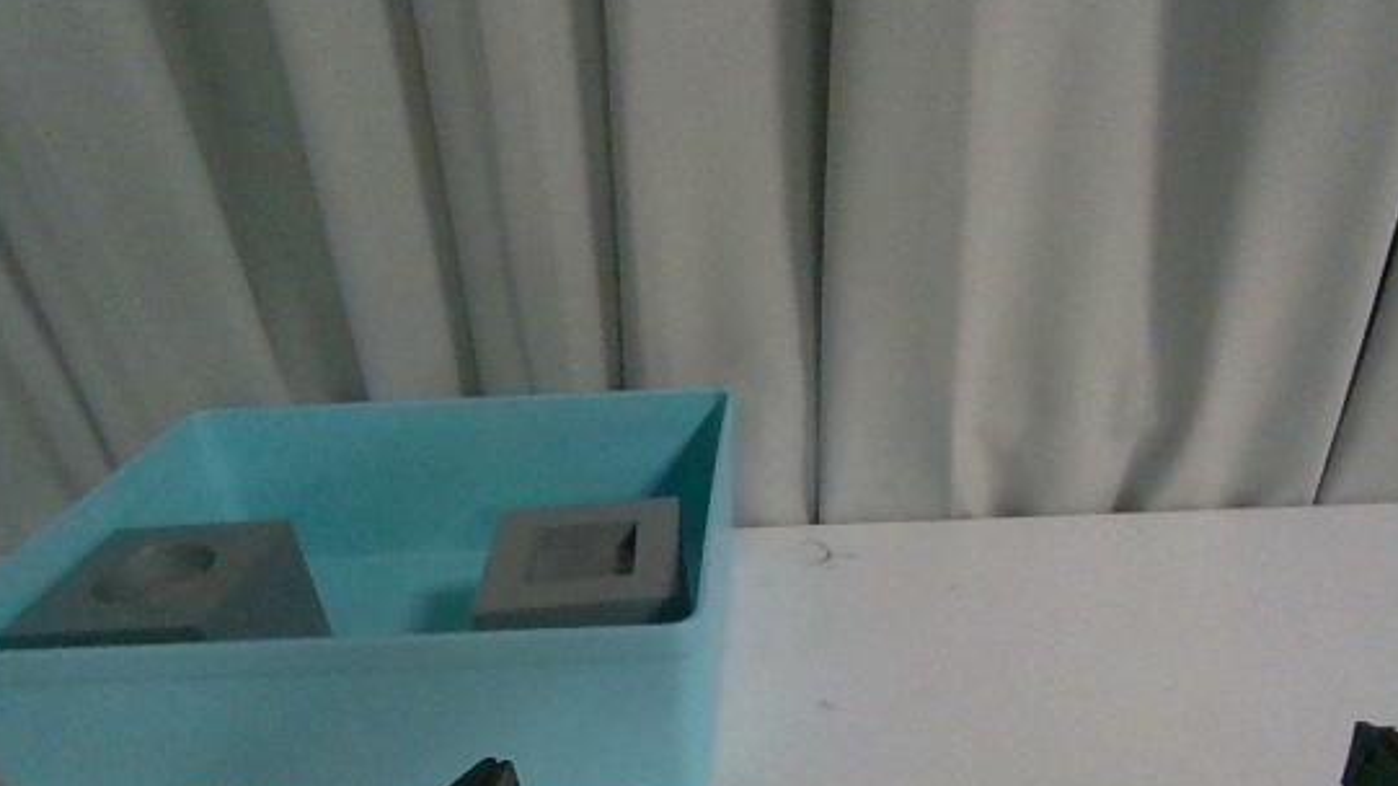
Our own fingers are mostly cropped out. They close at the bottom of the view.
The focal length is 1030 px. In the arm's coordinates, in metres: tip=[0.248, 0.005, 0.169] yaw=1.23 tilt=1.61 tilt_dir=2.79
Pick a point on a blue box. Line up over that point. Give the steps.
Blue box: at (109, 720)
Going straight down, the gripper lands: below the picture
Error right in the picture: about -0.299 m
Error up in the picture: about 0.256 m
Picture right, in the arm's axes = (cos(yaw), sin(yaw)) = (cos(1.23), sin(1.23)) = (0.334, 0.942)
Picture up, in the arm's axes = (-sin(yaw), cos(yaw)) = (-0.942, 0.334)
Move = error right * picture right + error up * picture up = -0.299 * (0.334, 0.942) + 0.256 * (-0.942, 0.334) = (-0.341, -0.196) m
New position = tip + move = (0.248, 0.005) + (-0.341, -0.196) = (-0.093, -0.191) m
Distance to move = sqrt((-0.341)^2 + (-0.196)^2) = 0.393 m
Lined up already (within 0.02 m)? 0.393 >= 0.02, so no
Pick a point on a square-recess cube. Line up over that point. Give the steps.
Square-recess cube: at (595, 562)
Going straight down, the gripper lands: below the picture
Error right in the picture: about -0.113 m
Error up in the picture: about 0.344 m
Picture right, in the arm's axes = (cos(yaw), sin(yaw)) = (cos(1.23), sin(1.23)) = (0.334, 0.942)
Picture up, in the arm's axes = (-sin(yaw), cos(yaw)) = (-0.942, 0.334)
Move = error right * picture right + error up * picture up = -0.113 * (0.334, 0.942) + 0.344 * (-0.942, 0.334) = (-0.362, 0.008) m
New position = tip + move = (0.248, 0.005) + (-0.362, 0.008) = (-0.114, 0.013) m
Distance to move = sqrt((-0.362)^2 + 0.008^2) = 0.362 m
Lined up already (within 0.02 m)? 0.362 >= 0.02, so no
